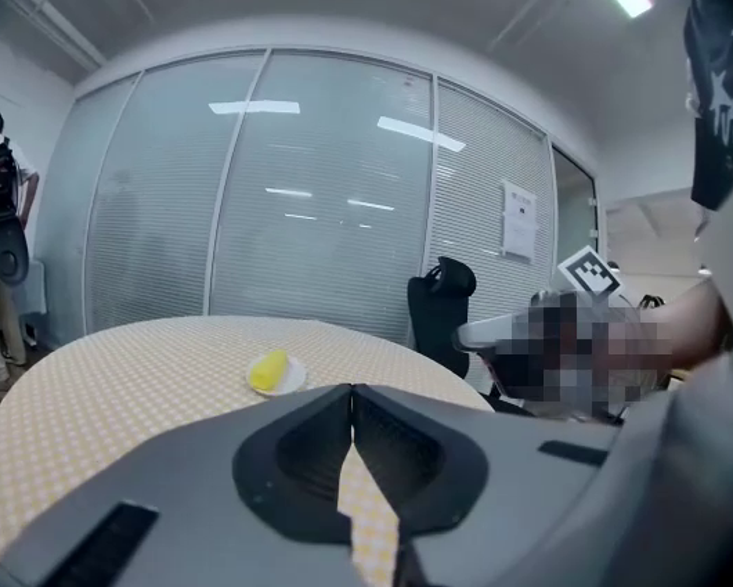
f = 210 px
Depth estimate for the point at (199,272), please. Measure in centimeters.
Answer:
85.4 cm
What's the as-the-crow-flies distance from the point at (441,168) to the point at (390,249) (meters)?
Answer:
0.580 m
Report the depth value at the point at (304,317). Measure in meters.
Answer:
0.992 m
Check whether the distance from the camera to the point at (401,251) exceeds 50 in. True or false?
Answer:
false
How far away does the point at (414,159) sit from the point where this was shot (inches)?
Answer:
40.2 in
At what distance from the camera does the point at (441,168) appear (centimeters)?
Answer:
105.6 cm
